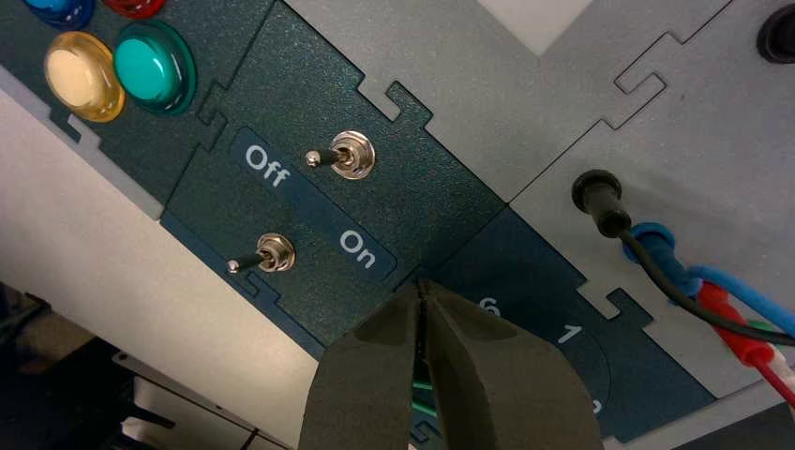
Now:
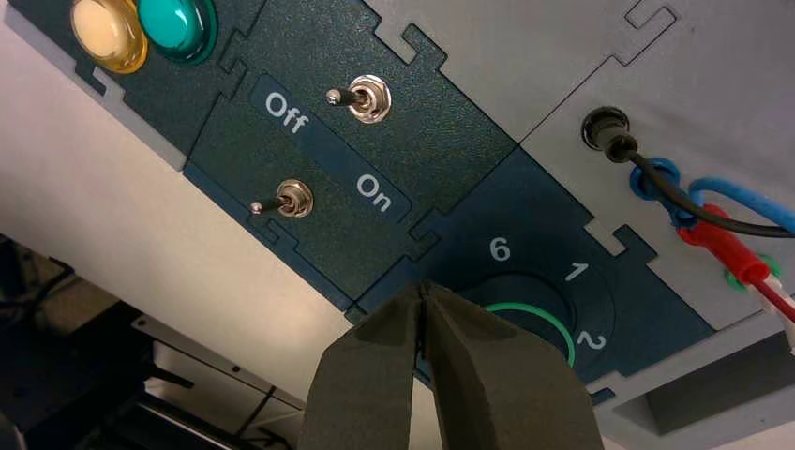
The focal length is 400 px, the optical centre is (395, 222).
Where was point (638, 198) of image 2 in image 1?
[632, 262]
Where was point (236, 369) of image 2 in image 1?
[220, 408]
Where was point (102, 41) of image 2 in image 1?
[77, 90]
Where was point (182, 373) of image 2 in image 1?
[163, 412]
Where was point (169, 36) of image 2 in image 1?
[146, 87]
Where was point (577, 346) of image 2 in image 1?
hidden
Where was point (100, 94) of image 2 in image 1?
[75, 140]
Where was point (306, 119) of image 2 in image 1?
[287, 173]
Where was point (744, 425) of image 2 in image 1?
out of view
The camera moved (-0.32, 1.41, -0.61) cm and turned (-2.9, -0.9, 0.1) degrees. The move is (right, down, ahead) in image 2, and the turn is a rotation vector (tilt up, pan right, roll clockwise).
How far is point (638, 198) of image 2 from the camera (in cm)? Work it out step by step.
Same point in image 1: (632, 262)
Lens distortion: small
Without the rotation = (632, 262) rotated by (2.9, 0.9, -0.1) degrees = (640, 241)
Disparity in y = 241 − 198 = 43 px
Pixels from centre = 241 − 222 = 19 px
Depth = (focal length × move down − pixels from centre × move ahead) / disparity = (400 × 1.41 − 19 × (-0.61)) / 43 = (564 − (-11.59)) / 43 = 575.59 / 43 = 13.4 cm
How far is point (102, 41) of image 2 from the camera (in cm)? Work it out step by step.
Same point in image 1: (77, 90)
Lens distortion: small
Without the rotation = (77, 90) rotated by (2.9, 0.9, -0.1) degrees = (81, 70)
Disparity in y = 70 − 41 = 29 px
Pixels from centre = 70 − 222 = -152 px
Depth = (focal length × move down − pixels from centre × move ahead) / disparity = (400 × 1.41 − (-152) × (-0.61)) / 29 = (564 − 92.72) / 29 = 471.28 / 29 = 16.3 cm
